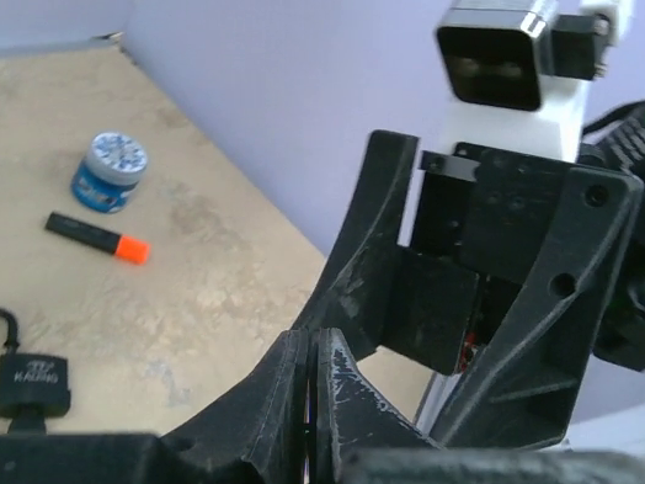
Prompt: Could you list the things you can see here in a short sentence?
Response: There's a small blue tub, a black and orange marker, a black item with a cable, and black robot gripper parts on or around a beige table.

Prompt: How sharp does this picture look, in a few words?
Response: Slightly soft and a bit grainy.

Prompt: Tell me the distance from the viewpoint to the spot at column 22, row 367. Give it in inches.
Response: Approximately 17.1 in.

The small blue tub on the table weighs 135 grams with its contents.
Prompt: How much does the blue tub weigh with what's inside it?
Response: It weighs 135 grams.

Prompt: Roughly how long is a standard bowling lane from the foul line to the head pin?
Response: It's about 60 feet, or roughly 18 metres, long.

Prompt: Would you say the orange-tipped marker at column 97, row 235 sits under 10 in away from the camera? True or false?
Response: False.

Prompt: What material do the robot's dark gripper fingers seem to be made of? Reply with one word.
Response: Plastic

Prompt: The blue-lidded jar at column 111, row 171: more than 10 in from the lens or not? True or false?
Response: True.

